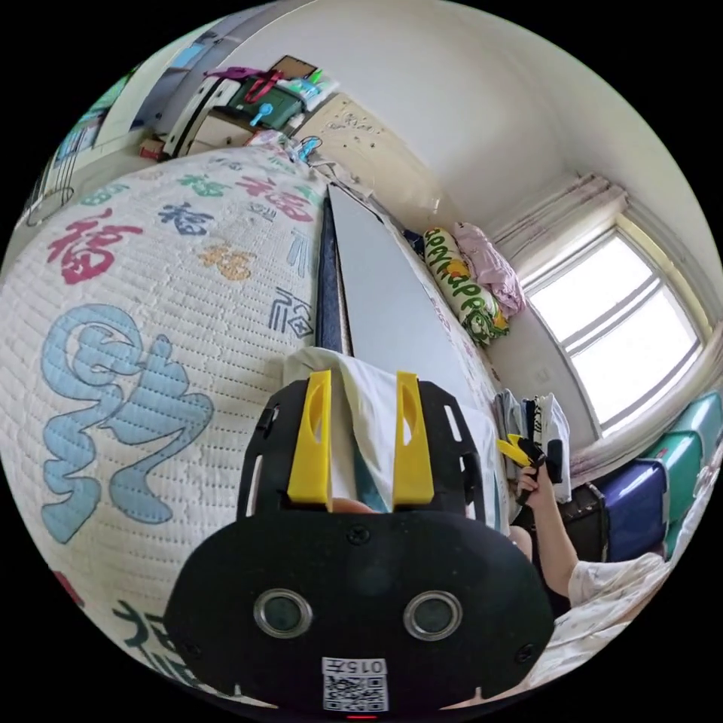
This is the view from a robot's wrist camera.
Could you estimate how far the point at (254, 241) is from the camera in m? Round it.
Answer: 0.4 m
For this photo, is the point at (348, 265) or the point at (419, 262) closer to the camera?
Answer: the point at (348, 265)
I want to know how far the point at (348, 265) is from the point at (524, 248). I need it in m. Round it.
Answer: 3.0 m
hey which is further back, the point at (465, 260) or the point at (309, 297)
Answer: the point at (465, 260)
